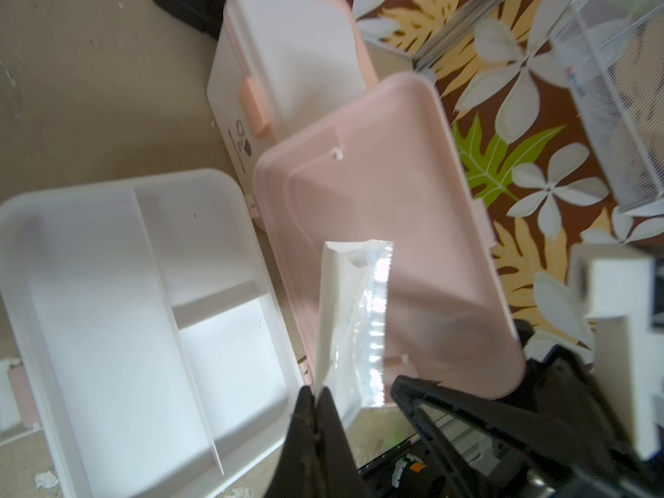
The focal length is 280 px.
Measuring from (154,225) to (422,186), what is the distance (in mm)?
207

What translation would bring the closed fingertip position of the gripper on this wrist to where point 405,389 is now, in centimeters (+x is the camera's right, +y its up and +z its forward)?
(4.7, -2.5, 6.7)

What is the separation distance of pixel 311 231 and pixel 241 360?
4.70 inches

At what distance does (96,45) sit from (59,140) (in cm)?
12.2

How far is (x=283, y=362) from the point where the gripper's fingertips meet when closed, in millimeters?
158

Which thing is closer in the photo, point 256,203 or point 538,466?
point 538,466

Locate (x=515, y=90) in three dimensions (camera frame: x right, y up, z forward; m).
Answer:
(0.360, 0.294, 0.574)

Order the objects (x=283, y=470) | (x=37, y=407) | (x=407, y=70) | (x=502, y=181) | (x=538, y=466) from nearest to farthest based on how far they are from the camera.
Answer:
(x=283, y=470), (x=538, y=466), (x=37, y=407), (x=502, y=181), (x=407, y=70)

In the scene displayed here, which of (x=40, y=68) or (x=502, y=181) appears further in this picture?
(x=502, y=181)

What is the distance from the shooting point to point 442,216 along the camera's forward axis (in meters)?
0.199

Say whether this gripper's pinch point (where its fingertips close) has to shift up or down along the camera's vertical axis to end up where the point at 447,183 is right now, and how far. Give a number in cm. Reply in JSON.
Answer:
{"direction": "up", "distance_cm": 9.0}

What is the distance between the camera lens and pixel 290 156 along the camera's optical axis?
0.239 metres

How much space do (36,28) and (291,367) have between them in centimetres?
42.5

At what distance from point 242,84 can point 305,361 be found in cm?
25.3

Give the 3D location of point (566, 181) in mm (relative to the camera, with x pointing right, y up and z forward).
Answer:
(406, 111, 513)

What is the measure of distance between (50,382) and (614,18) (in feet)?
2.510

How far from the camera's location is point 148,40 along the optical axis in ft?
1.111

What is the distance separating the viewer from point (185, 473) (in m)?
0.201

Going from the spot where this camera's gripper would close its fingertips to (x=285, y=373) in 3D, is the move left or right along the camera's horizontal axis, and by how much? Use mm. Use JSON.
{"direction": "left", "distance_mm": 35}

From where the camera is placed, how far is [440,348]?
22.5 centimetres

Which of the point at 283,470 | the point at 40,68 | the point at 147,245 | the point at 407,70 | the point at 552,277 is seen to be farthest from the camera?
the point at 407,70

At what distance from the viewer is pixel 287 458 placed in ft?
0.214

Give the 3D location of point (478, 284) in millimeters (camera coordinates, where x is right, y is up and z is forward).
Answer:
(98, -22, 196)

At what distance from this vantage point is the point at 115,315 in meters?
0.191

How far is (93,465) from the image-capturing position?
173 millimetres

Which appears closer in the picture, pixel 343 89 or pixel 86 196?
pixel 86 196

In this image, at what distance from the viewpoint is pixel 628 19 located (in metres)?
0.439
